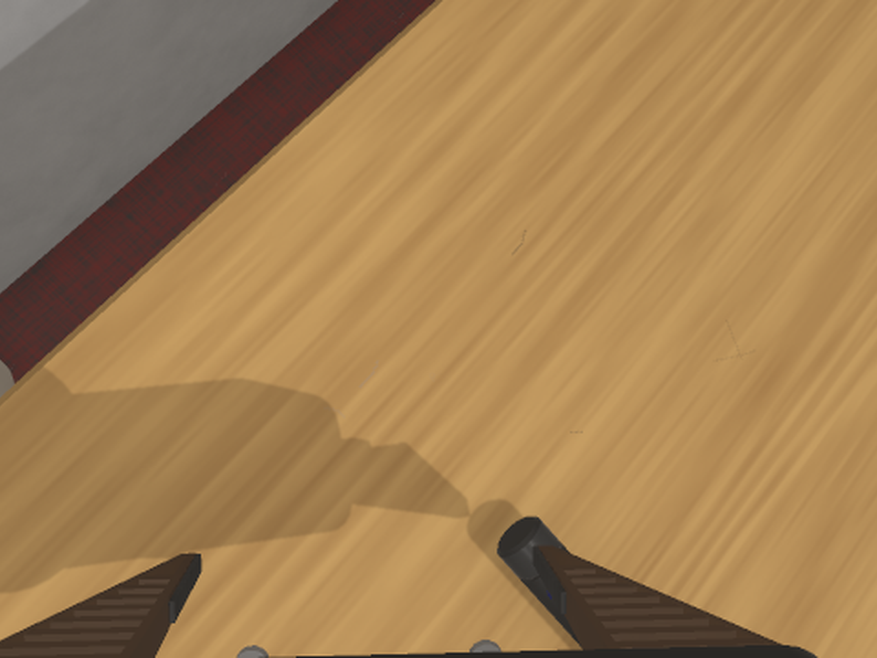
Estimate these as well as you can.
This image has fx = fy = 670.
- hand lateral shift for the spot at (817, 163): right 144 mm
- gripper advance to level with the spot at (697, 209): 52 mm
- the spot at (697, 209) lateral offset from jaws: right 100 mm
- Camera frame vertical offset sign from the tool axis for the spot at (817, 163): up
- remaining stroke from the gripper tips to the spot at (402, 525): 16 mm
- Fingers up or down in cam image for the spot at (697, 209): up
- horizontal and vertical gripper correction for the spot at (402, 525): right 9 mm; up 2 mm
